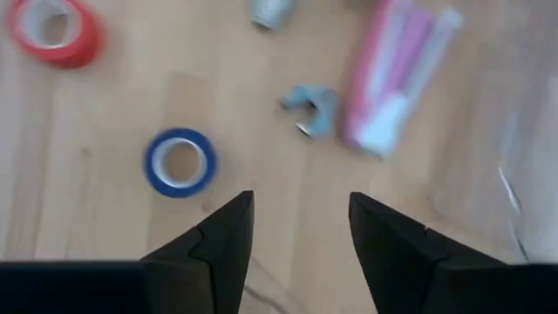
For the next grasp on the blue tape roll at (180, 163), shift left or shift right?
Left
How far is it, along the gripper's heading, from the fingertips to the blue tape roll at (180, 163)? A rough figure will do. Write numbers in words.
Fifteen centimetres
